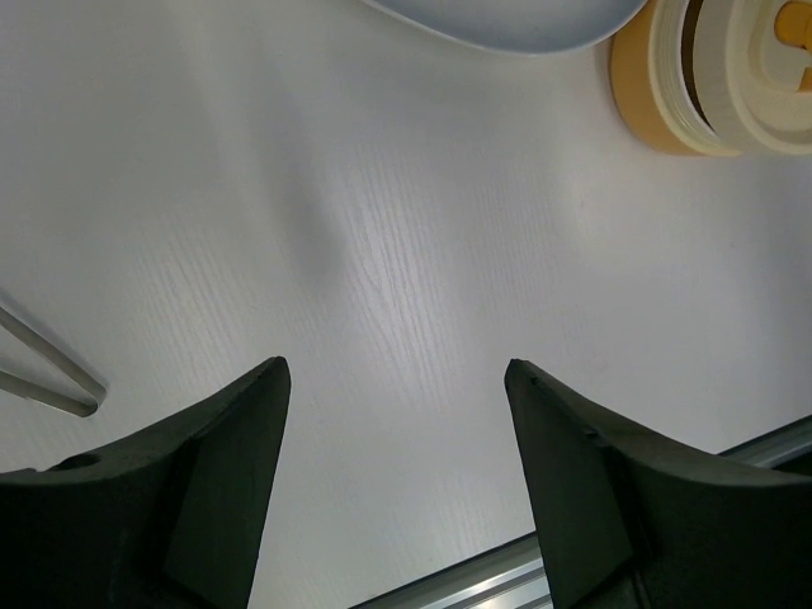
How much approach distance remains between the fingertips and the lid seen at 754,43 in inches? Roughly is fine. Tell me briefly.
About 7 inches.

Is the lid seen at 754,43 to your left, gripper-wise? (Y/N)
N

What is the separation between the fingertips and the white dish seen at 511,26 in inches? Roughly is fine. Tell me briefly.
Around 9 inches, I'd say.

